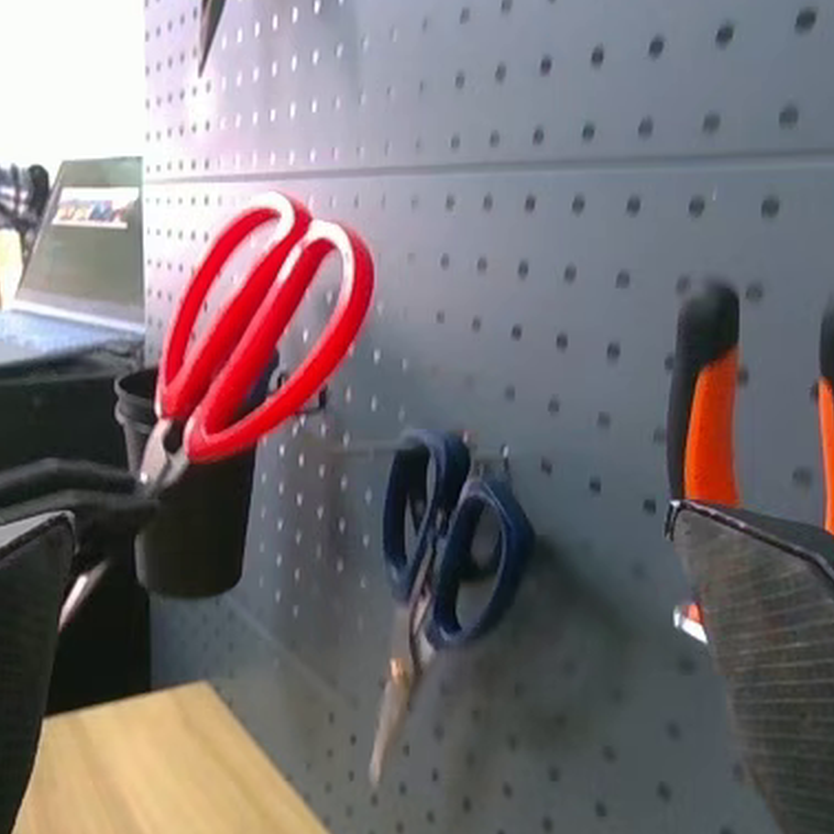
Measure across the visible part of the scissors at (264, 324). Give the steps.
True size ≈ 8.6 cm
Edge pixels: (192, 463), (319, 221)
Size in pixels = √((319 − 192)² + (463 − 221)²) = 273 px
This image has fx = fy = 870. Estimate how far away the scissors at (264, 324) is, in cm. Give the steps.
Distance = focal length × true size / size in pixels = 870 × 8.6 / 273 = 27.4 cm
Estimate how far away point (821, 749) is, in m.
0.077
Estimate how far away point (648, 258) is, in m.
0.273
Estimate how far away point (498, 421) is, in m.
0.343
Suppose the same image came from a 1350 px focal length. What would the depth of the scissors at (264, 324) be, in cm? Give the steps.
Distance = focal length × true size / size in pixels = 1350 × 8.6 / 273 = 42.5 cm
